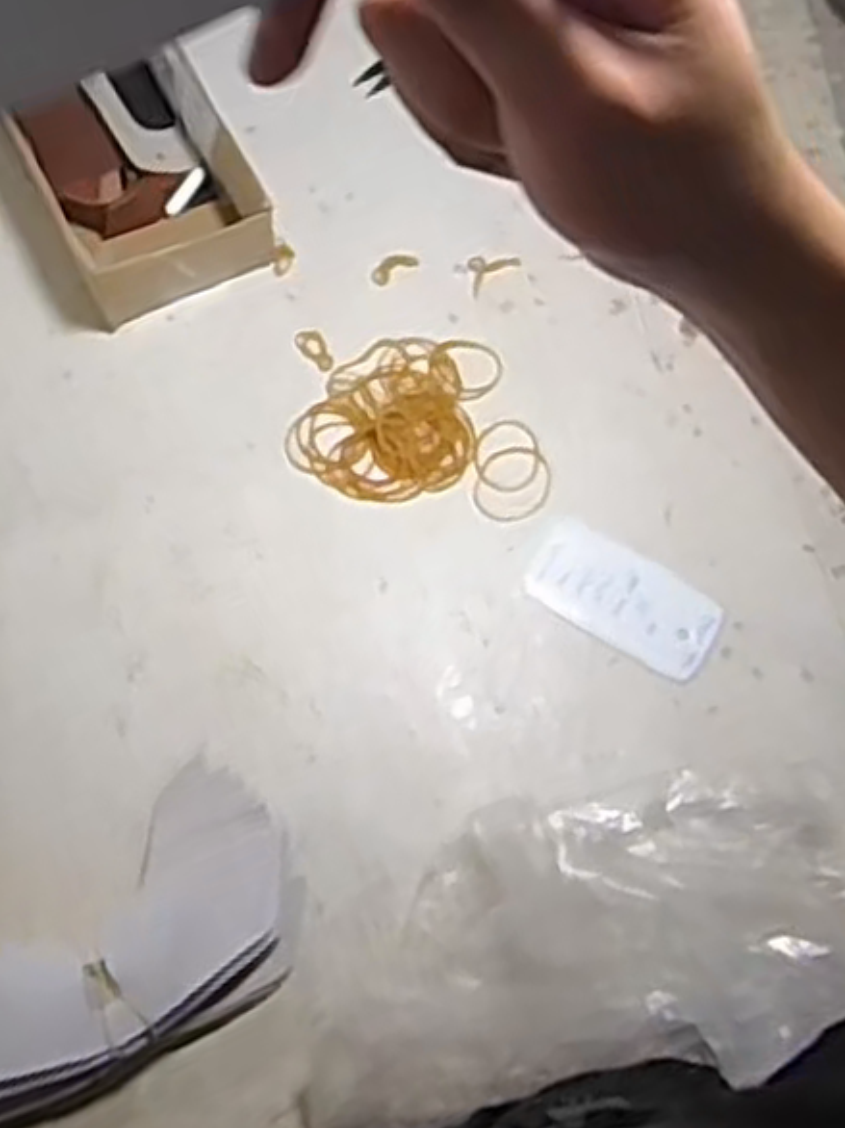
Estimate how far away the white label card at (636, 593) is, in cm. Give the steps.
Edges: (537, 550), (713, 651)
Physical size ~ 11.0 cm
Size in the image = sqrt((713 - 537)**2 + (651 - 550)**2) = 203 px
Focal length ~ 1340 px
Distance from the camera = focal length * physical size / size in the image = 1340 * 11.0 / 203 = 72.6 cm
